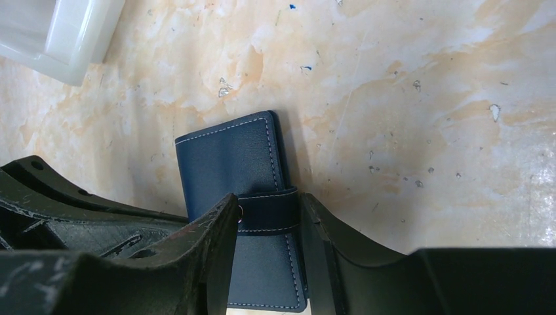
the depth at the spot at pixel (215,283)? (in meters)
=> The spot at pixel (215,283) sits about 0.089 m away.
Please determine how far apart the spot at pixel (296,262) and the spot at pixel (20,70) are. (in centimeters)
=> approx 41.5 cm
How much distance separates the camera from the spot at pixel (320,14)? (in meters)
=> Approximately 0.142 m.
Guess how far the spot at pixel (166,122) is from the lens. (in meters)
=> It's about 0.209 m away.
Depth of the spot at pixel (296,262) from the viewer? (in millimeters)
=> About 142 mm.
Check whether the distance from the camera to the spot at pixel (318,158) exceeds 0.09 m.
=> yes
